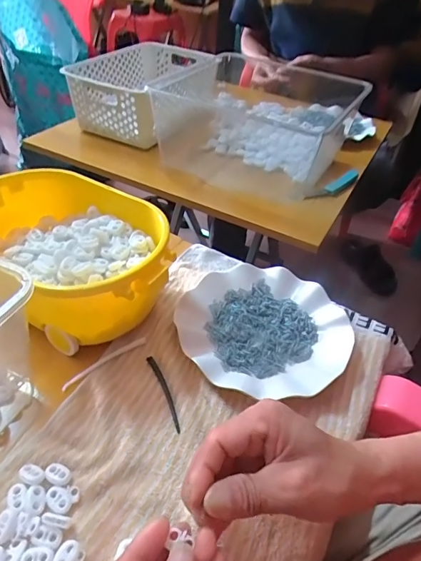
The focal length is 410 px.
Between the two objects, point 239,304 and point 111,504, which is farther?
point 239,304

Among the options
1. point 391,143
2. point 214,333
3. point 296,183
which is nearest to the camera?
point 214,333

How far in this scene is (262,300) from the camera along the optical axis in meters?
0.48

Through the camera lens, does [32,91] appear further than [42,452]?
Yes

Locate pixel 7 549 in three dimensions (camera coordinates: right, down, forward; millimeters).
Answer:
(-146, 193, 294)

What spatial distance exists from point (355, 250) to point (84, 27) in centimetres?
167.1

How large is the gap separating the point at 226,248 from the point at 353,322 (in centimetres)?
77.3

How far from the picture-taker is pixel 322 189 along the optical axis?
745 mm

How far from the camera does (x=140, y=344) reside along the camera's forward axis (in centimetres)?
44.1

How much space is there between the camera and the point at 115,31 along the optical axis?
197.5 centimetres

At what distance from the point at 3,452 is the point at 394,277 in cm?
125.4

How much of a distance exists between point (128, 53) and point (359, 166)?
0.57m

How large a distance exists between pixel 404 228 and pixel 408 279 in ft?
0.71

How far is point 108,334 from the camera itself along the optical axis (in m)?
0.42

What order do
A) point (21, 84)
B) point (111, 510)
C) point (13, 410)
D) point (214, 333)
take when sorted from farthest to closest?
1. point (21, 84)
2. point (214, 333)
3. point (13, 410)
4. point (111, 510)

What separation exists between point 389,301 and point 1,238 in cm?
116.7

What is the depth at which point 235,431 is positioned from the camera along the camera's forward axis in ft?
0.89

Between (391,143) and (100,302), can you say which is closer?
(100,302)

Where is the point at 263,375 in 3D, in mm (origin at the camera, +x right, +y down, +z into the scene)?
(54, 96, 415)

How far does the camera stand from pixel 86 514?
318 millimetres

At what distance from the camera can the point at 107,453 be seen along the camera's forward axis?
0.35 meters

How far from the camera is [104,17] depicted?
2255 millimetres

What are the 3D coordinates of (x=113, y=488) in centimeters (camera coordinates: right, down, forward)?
(-7.8, 16.9, 33.2)
